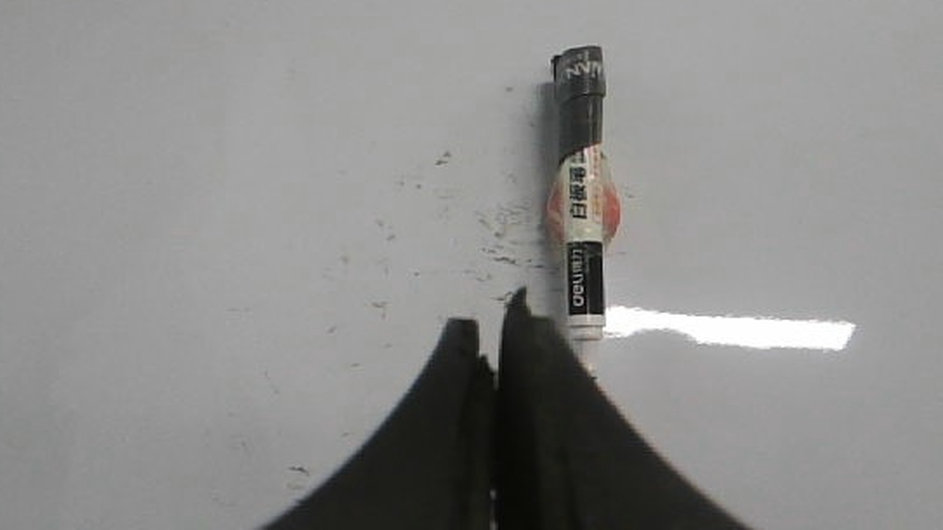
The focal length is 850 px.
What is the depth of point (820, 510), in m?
0.330
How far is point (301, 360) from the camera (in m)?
0.342
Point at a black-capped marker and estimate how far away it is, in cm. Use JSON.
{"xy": [582, 207], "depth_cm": 32.9}
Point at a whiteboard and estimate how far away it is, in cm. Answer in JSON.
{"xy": [209, 68], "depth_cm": 37.2}
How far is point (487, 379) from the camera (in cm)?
11.4
